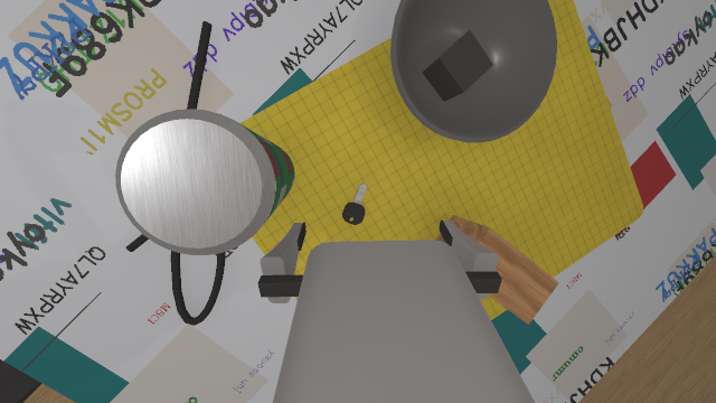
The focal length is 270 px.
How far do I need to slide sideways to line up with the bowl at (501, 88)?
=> 11.7 centimeters right
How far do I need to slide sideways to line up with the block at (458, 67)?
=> 6.8 centimeters right
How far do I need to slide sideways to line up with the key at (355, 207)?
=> 1.1 centimeters left
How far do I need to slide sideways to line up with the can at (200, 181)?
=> 6.5 centimeters left
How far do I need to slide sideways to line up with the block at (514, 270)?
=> 11.5 centimeters right
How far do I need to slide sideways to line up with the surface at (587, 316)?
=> 25.5 centimeters right
